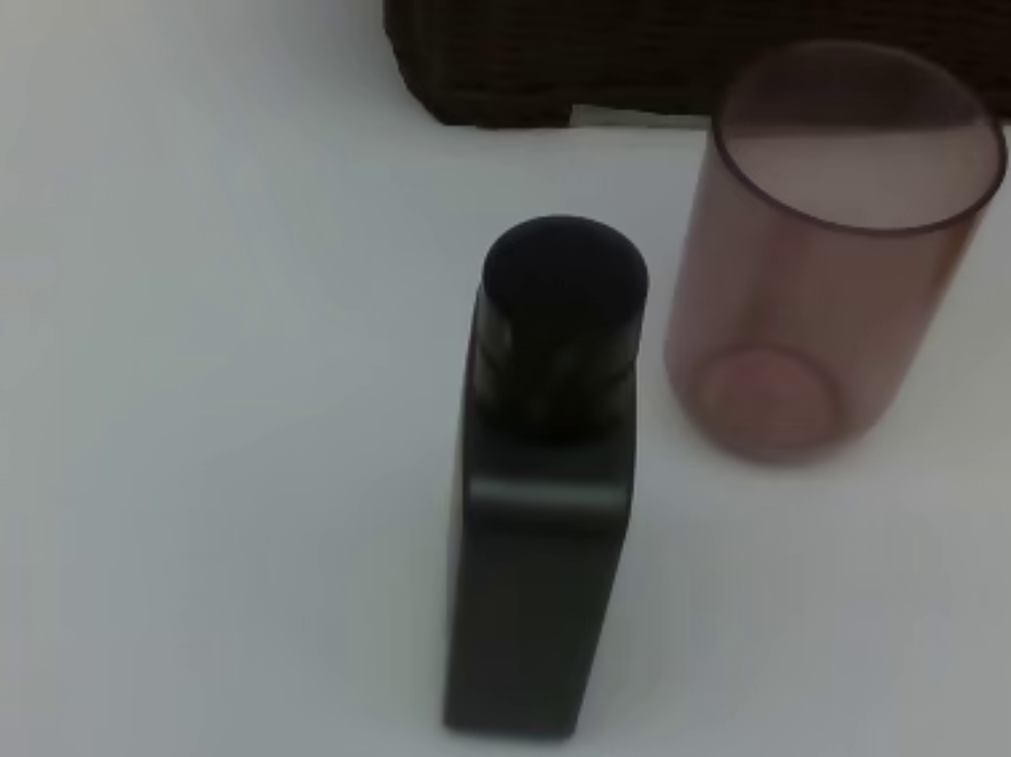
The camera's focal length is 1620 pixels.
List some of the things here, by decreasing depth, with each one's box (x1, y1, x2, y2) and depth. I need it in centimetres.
1. translucent pink cup: [666, 40, 1006, 460]; 40.4 cm
2. black bottle: [444, 217, 647, 738]; 31.5 cm

